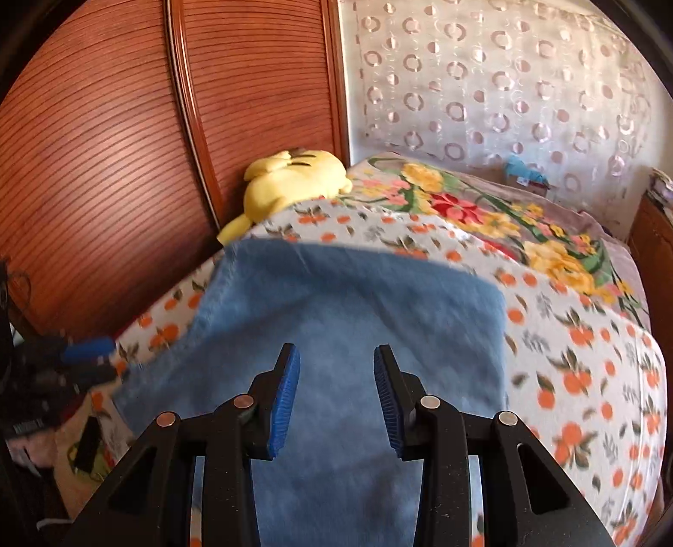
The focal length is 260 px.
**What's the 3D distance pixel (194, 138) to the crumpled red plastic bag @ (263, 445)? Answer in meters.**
I don't see any crumpled red plastic bag in this image.

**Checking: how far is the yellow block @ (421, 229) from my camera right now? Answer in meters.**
I'd need a view that shows the yellow block, and this one doesn't.

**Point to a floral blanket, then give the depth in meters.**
(489, 207), 0.936m

